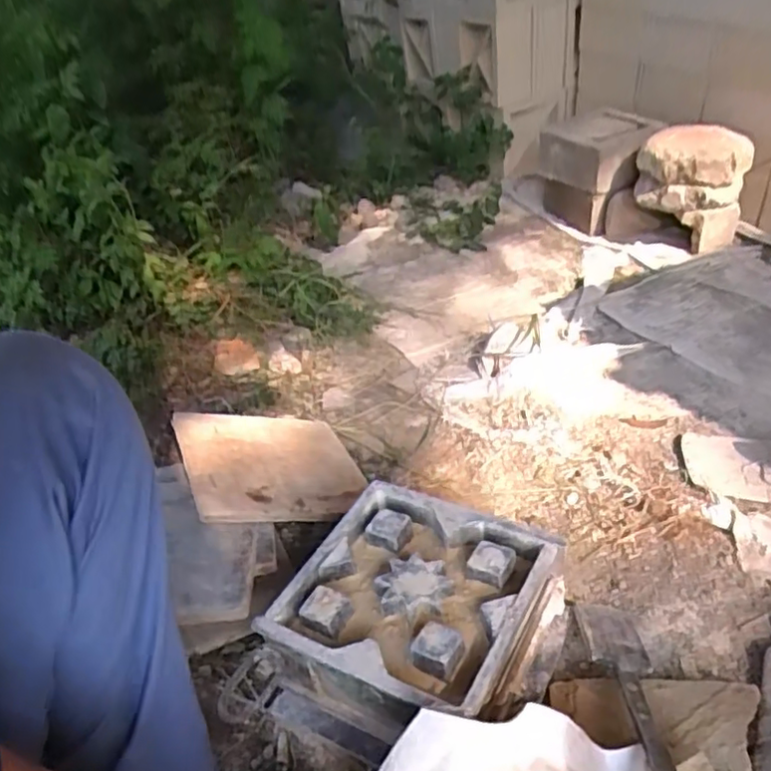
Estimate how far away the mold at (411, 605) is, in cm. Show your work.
Opposite edges: (275, 599), (542, 694)
True size ≈ 28.7 cm
Apparent size = √((542 - 275)² + (694 - 599)²) = 283 px
Focal length ≈ 650 px
Distance = focal length · true size / apparent size = 650 · 28.7 / 283 = 65.9 cm
